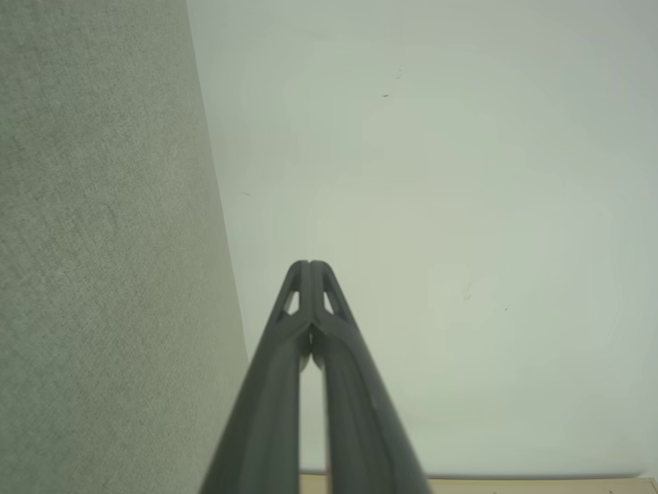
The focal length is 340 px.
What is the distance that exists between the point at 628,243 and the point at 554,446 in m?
0.710

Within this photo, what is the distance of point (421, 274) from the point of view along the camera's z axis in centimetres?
73.8

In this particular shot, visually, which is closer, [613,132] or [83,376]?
[83,376]

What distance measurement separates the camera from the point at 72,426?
0.156 meters

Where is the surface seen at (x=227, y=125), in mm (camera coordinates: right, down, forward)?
(-174, -210, 566)

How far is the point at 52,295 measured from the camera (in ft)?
0.473

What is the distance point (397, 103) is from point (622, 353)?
883mm

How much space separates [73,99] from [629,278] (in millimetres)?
996

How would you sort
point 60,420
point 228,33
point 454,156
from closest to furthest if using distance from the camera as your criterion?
point 60,420 < point 228,33 < point 454,156

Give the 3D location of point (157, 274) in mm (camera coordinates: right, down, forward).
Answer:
(-135, 22, 248)

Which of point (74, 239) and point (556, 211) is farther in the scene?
point (556, 211)

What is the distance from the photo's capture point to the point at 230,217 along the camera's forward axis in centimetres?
65.6

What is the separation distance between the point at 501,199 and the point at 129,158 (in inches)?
24.95

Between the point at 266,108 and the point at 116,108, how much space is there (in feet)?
1.289

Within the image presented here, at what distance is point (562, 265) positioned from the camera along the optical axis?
0.724 metres

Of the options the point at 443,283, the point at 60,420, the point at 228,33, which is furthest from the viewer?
the point at 443,283

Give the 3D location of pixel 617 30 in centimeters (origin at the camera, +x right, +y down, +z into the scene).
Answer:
(42.5, -31.9, 51.1)

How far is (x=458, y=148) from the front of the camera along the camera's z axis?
0.606m

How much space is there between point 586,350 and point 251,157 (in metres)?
0.932

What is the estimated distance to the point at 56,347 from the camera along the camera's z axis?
146mm

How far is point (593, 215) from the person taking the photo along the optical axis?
0.668 metres

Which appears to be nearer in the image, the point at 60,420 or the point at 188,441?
the point at 60,420

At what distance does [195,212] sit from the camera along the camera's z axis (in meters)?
0.346
